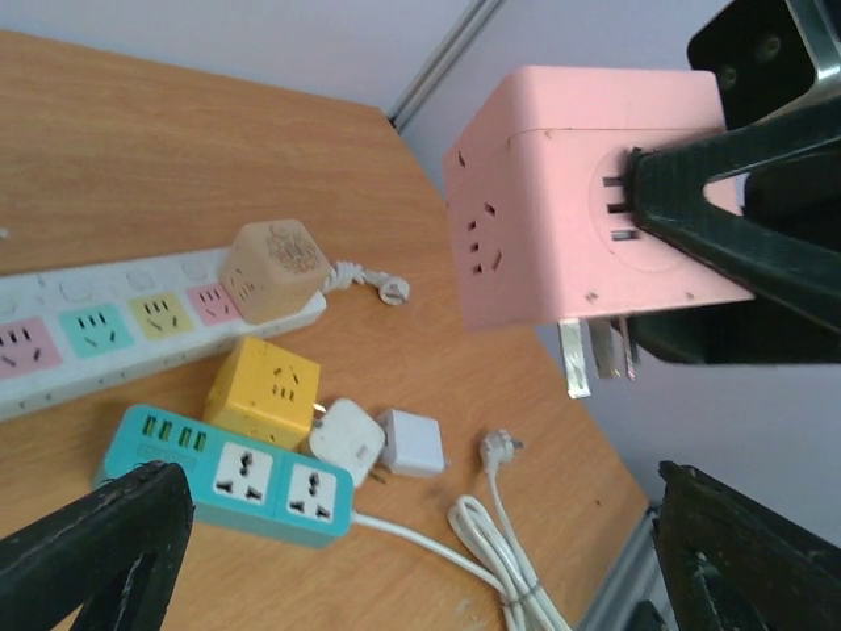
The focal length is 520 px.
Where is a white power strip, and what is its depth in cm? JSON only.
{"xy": [83, 329], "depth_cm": 31.5}
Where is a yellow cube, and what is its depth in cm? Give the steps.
Position in the image: (260, 397)
Opposite edges: (251, 436), (280, 349)
Apparent size = √((280 − 251)² + (436 − 349)²) = 92 px
Real size ≈ 6.2 cm
Distance = focal length × real size / apparent size = 520 × 6.2 / 92 = 35.0 cm
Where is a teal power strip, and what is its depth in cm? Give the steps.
Position in the image: (255, 487)
Opposite edges: (112, 442), (350, 519)
Apparent size = √((350 − 112)² + (519 − 442)²) = 250 px
Real size ≈ 15.7 cm
Distance = focal length × real size / apparent size = 520 × 15.7 / 250 = 32.7 cm
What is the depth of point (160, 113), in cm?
51.0
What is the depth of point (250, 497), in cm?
31.9
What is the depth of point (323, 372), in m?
0.452
